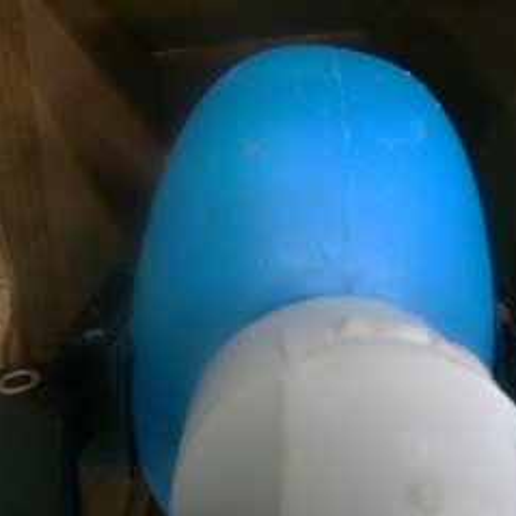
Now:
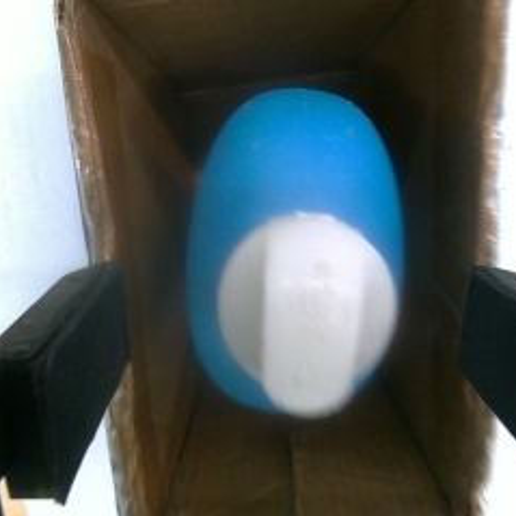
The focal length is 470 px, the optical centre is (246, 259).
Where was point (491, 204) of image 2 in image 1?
out of view
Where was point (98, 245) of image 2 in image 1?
out of view
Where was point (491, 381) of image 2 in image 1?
on the gripper
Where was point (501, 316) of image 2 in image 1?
on the gripper
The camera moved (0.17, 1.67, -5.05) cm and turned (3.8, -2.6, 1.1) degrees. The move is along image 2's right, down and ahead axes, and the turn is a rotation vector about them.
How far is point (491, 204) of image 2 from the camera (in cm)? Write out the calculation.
In image 1: out of view, so can't triangulate
Estimated depth ≈ 11.1 cm
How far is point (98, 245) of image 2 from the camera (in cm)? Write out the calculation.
In image 1: out of view, so can't triangulate
Estimated depth ≈ 10.5 cm
